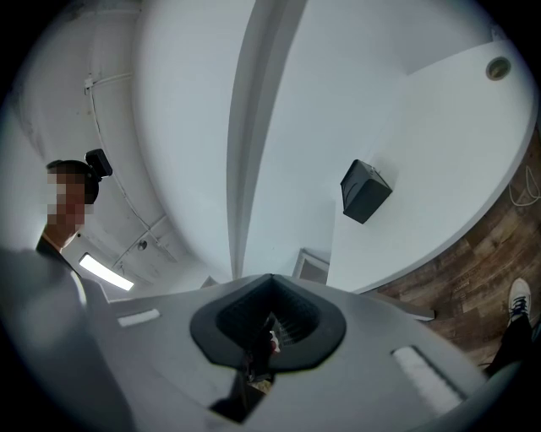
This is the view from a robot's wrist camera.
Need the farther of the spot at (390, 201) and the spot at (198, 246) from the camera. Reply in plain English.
The spot at (198, 246) is deeper.
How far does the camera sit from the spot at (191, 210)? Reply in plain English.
Somewhere near 135 centimeters.
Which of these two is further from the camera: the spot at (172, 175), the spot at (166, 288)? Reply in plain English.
The more distant is the spot at (166, 288).
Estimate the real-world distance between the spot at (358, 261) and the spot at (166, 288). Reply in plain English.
Somewhere around 401 centimeters.
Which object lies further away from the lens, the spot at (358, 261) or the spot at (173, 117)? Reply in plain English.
The farther one is the spot at (173, 117).
